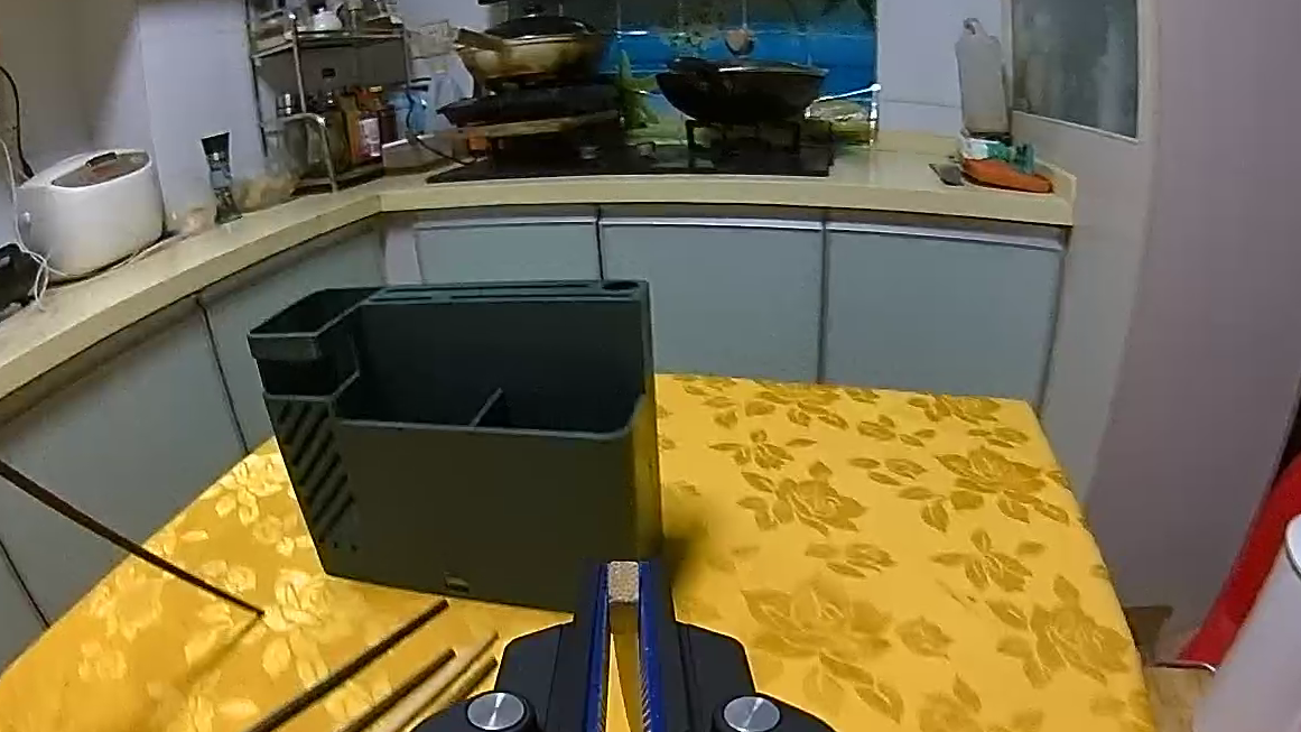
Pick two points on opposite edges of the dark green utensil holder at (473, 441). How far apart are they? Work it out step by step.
Physical size ≈ 17.6 cm
Edges: (448, 284), (461, 598)
Apparent size = √((461 − 448)² + (598 − 284)²) = 314 px
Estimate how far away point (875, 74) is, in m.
1.32
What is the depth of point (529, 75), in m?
1.22
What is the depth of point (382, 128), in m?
1.46
